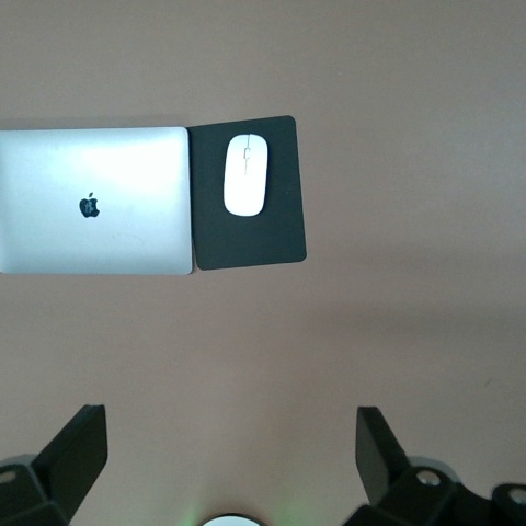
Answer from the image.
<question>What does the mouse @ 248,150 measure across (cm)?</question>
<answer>5.7 cm</answer>
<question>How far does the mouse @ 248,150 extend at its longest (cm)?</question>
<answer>11.4 cm</answer>
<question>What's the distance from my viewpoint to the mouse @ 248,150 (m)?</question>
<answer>0.591 m</answer>
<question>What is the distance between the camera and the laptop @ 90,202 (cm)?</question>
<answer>61.9 cm</answer>
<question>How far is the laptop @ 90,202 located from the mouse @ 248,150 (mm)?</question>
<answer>243 mm</answer>
